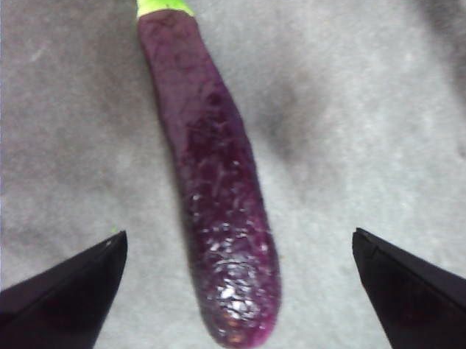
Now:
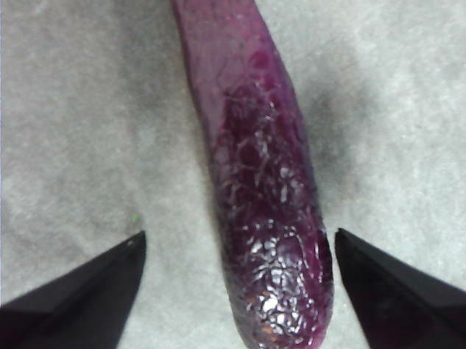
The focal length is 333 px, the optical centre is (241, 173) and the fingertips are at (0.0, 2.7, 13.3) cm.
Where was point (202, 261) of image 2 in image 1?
[172, 267]
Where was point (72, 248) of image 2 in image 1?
[58, 257]
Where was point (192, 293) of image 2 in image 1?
[164, 295]
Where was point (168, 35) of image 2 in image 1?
[142, 78]
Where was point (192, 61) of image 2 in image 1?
[161, 100]
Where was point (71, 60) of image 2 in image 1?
[61, 97]
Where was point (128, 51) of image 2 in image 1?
[109, 90]
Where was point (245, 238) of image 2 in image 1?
[206, 239]
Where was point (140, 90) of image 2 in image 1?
[118, 122]
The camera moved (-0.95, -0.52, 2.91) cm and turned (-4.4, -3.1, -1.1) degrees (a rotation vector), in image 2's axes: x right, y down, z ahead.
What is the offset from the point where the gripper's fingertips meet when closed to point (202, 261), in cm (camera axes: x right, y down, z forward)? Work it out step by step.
Same point in image 1: (172, 267)
Lens distortion: small
Corrected for the turn = (172, 267) rotated by (4.4, 3.1, 1.1) degrees = (190, 238)
Parallax in y = 238 − 261 = -23 px
Pixels from centre = 238 − 173 = 65 px
Depth = (focal length × move down − pixels from centre × move ahead) ÷ parallax = (333 × (-0.52) − 65 × 2.91) ÷ (-23) = (-173.16 − 189.15) ÷ (-23) = -362.31 ÷ (-23) = 15.8 cm
Right of the camera = (x − centre x) × depth ÷ focal length = (202 − 241) × 15.8 ÷ 333 = -1.9 cm
Down from the camera = (y − centre y) × depth ÷ focal length = (261 − 173) × 15.8 ÷ 333 = 4.2 cm
Offset = (right, down, depth) − fingertips = (-1.9, 4.2, 15.8) − (0.0, 2.7, 13.3) = (-1.9, 1.5, 2.5) cm
If I closed now, would that point be between the fingertips? no
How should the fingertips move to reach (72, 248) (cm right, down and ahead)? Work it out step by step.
Same point in image 1: (58, 257)
Lens distortion: small
Corrected for the turn = (58, 257) rotated by (4.4, 3.1, 1.1) degrees = (82, 225)
Parallax in y = 225 − 248 = -23 px
Pixels from centre = 225 − 173 = 52 px
Depth = (focal length × move down − pixels from centre × move ahead) ÷ parallax = (333 × (-0.52) − 52 × 2.91) ÷ (-23) = (-173.16 − 151.32) ÷ (-23) = -324.48 ÷ (-23) = 14.1 cm
Right of the camera = (x − centre x) × depth ÷ focal length = (72 − 241) × 14.1 ÷ 333 = -7.2 cm
Down from the camera = (y − centre y) × depth ÷ focal length = (248 − 173) × 14.1 ÷ 333 = 3.2 cm
Offset = (right, down, depth) − fingertips = (-7.2, 3.2, 14.1) − (0.0, 2.7, 13.3) = (-7.2, 0.5, 0.8) cm
If I closed now, would that point be between the fingertips? no
